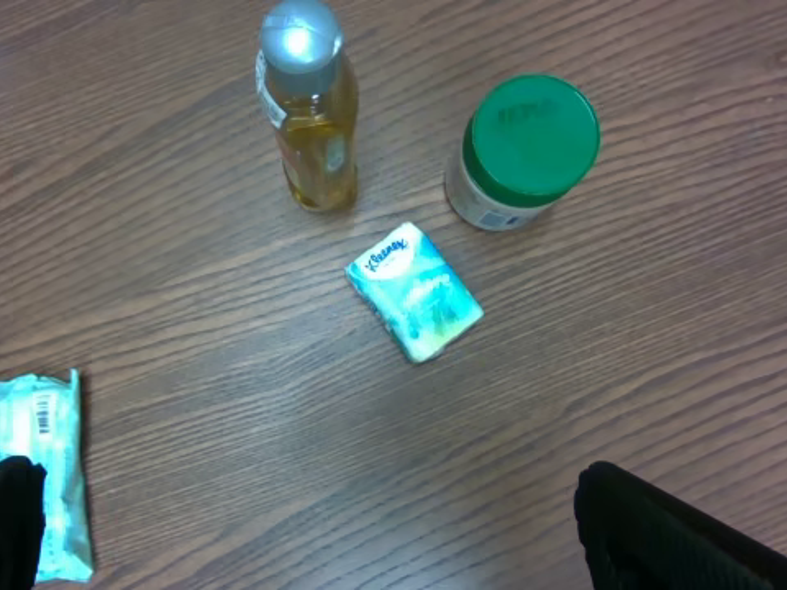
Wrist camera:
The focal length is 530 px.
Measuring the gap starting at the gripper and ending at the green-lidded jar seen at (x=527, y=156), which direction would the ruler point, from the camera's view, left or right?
Right

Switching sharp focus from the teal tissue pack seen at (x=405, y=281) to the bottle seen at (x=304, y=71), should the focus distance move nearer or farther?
Nearer

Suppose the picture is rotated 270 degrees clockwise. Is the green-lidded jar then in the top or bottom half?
Top

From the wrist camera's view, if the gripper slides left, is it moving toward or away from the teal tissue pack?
Away from

